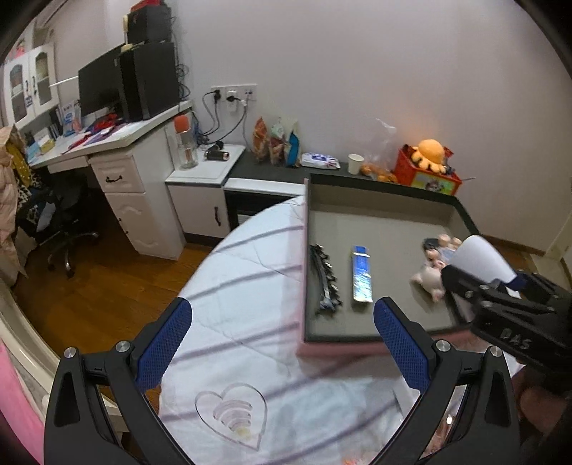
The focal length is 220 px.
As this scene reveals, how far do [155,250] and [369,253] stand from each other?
1.168 meters

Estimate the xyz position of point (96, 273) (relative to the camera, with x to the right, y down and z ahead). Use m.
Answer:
(-1.186, 0.247, 1.039)

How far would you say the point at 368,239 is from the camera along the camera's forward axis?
0.299 metres

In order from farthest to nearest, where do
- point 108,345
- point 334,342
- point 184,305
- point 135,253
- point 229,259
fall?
point 135,253 → point 108,345 → point 229,259 → point 334,342 → point 184,305

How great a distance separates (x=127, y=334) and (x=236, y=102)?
1305mm

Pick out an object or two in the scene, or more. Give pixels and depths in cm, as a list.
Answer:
- striped bed cover [243, 272]: 25.9 cm
- blue flat stick-shaped pack [361, 277]: 23.6 cm

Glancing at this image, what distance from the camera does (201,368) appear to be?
0.573 feet

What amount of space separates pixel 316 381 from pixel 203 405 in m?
0.109

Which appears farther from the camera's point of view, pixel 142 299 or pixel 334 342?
pixel 142 299

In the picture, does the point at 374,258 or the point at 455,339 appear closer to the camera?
the point at 455,339

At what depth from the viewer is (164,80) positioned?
746 millimetres

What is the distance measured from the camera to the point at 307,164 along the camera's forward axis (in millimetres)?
1059

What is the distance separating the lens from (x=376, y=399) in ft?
0.509

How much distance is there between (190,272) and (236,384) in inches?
40.98

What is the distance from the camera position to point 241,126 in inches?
42.42

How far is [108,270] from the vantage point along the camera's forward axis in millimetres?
1067

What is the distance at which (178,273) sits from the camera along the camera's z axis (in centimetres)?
109.6

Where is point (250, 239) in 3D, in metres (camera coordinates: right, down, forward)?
(-0.040, 0.005, 0.298)
